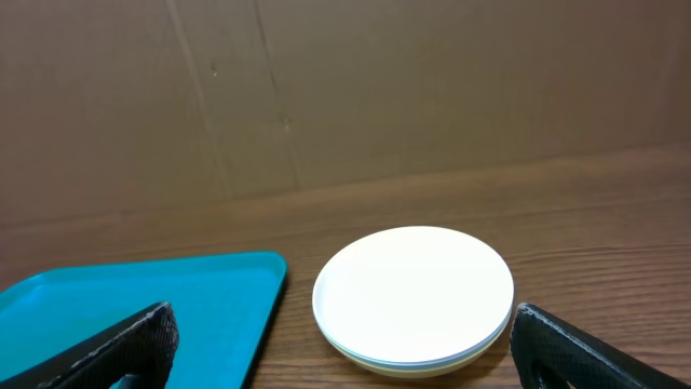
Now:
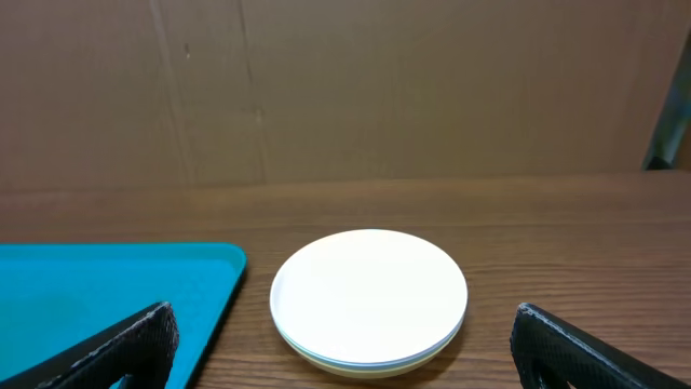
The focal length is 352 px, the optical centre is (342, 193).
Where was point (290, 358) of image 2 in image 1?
[337, 360]
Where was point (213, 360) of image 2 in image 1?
[263, 366]
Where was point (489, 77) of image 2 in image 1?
[518, 58]
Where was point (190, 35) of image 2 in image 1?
[215, 54]
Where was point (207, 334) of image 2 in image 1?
[255, 341]
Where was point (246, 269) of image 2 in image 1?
[287, 276]
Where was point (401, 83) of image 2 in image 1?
[425, 76]
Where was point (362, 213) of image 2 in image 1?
[397, 211]
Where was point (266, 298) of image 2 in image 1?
[308, 303]
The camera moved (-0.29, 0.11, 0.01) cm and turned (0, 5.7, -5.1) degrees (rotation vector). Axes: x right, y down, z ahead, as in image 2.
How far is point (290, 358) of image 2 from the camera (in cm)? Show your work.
Same point in image 1: (337, 360)
Lens distortion: small
With the camera's turn undone = (337, 360) rotated by (0, -5.7, 5.1) degrees = (287, 359)
Disparity in x = 287 - 290 = -3 px, too small to triangulate
Estimated depth ≈ 30.0 cm
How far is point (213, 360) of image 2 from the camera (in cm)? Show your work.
Same point in image 1: (263, 366)
Lens distortion: small
With the camera's turn undone = (263, 366) rotated by (0, -5.7, 5.1) degrees = (210, 362)
Disparity in x = 210 - 213 = -3 px, too small to triangulate
Estimated depth ≈ 30.2 cm
